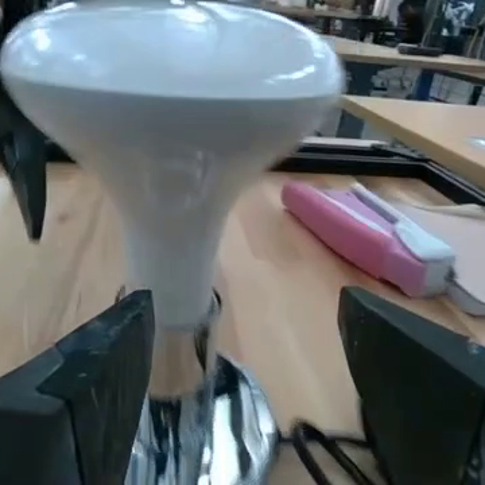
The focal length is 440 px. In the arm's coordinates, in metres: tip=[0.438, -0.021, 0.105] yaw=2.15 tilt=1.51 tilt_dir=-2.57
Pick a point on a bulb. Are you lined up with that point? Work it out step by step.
Bulb: at (173, 135)
Where the gripper would land, going straight down: (245, 316)
Error right in the image: about -0.020 m
Error up in the image: about -0.004 m
Image right, in the arm's axes = (cos(yaw), sin(yaw)) = (cos(2.15), sin(2.15)) = (-0.547, 0.837)
Image up, in the arm's axes = (-sin(yaw), cos(yaw)) = (-0.837, -0.547)
Move = error right * image right + error up * image up = -0.020 * (-0.547, 0.837) + (-0.004) * (-0.837, -0.547) = (0.014, -0.015) m
New position = tip + move = (0.438, -0.021) + (0.014, -0.015) = (0.452, -0.036) m
Length of the move = sqrt(0.014^2 + (-0.015)^2) = 0.021 m
Lined up (within 0.02 m)? 0.021 >= 0.02, so no
